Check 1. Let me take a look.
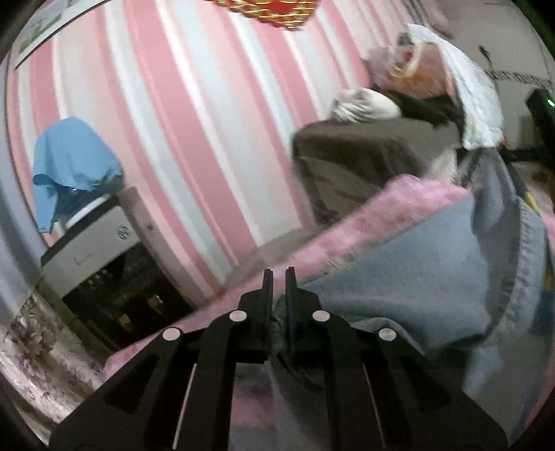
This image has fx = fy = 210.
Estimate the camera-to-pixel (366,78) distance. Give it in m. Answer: Looks like 1.010m.
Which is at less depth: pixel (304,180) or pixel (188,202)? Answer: Going with pixel (188,202).
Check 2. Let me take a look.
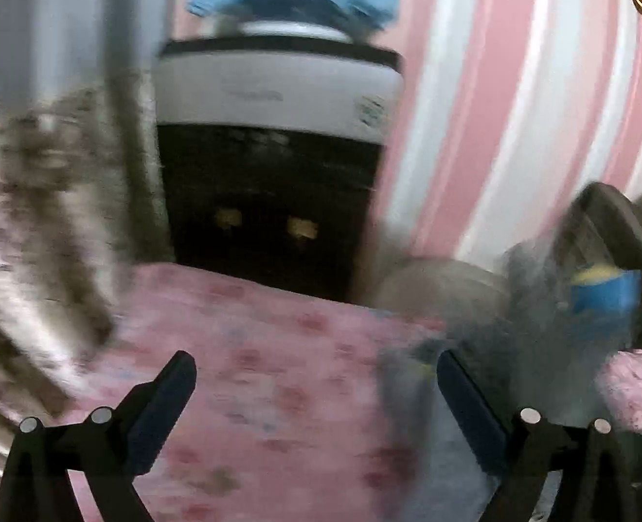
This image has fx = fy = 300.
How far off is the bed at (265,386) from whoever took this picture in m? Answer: It's about 0.271m away.
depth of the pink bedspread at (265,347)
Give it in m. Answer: It's about 0.307m away.
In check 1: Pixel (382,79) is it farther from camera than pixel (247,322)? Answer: yes
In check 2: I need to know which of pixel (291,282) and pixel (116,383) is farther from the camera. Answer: Looks like pixel (291,282).
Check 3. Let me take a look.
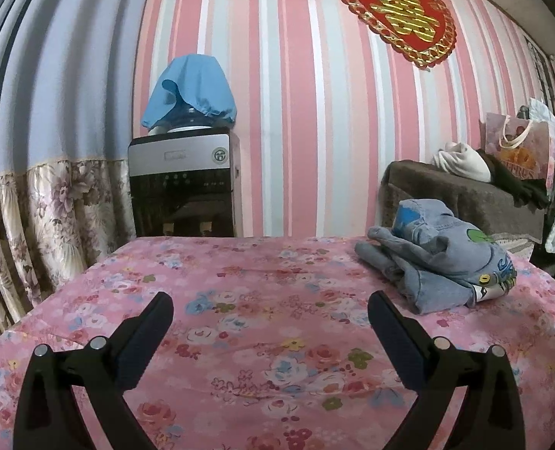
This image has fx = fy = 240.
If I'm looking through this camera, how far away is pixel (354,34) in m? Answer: Roughly 0.817m from the viewpoint.
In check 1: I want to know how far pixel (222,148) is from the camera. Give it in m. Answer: The depth is 0.785m.
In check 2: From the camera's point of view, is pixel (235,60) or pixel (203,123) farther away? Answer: Pixel (203,123) lies farther out.
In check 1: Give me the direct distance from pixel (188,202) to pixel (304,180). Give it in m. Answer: Approximately 0.520m.
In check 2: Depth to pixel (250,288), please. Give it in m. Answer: Its depth is about 0.371m.
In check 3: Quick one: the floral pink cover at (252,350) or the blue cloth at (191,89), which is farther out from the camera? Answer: The blue cloth is deeper.
